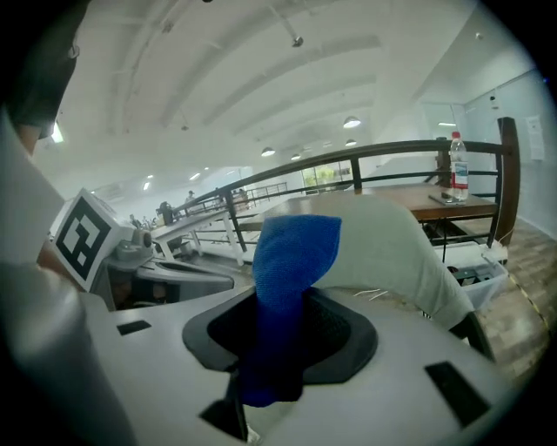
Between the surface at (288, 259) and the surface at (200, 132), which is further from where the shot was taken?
surface at (200, 132)

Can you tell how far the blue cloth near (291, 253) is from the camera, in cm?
9.5

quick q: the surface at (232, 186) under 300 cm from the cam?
Yes.

